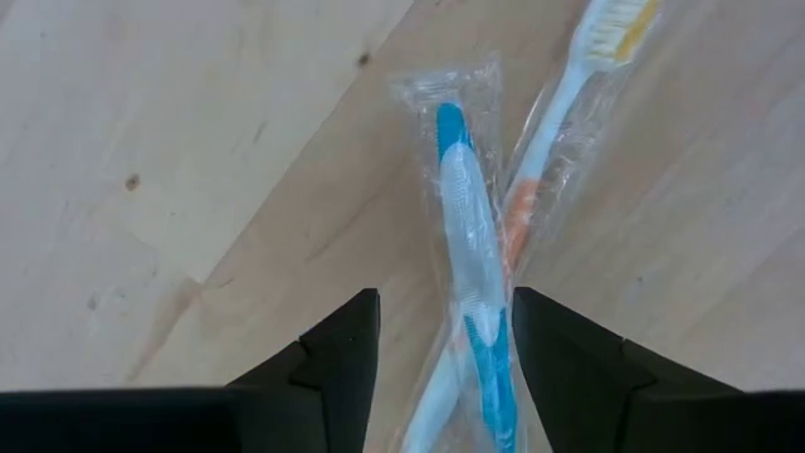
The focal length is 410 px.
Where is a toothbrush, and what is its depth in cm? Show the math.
Pixel: (471, 232)
Edges: (453, 281), (503, 273)
Apparent size = sqrt((503 - 453)**2 + (281 - 273)**2) = 51 px
Real size ~ 1.5 cm
Distance = focal length * real size / apparent size = 410 * 1.5 / 51 = 12.1 cm
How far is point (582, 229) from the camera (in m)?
0.133
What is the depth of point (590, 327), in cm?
8.1
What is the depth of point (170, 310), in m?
0.142
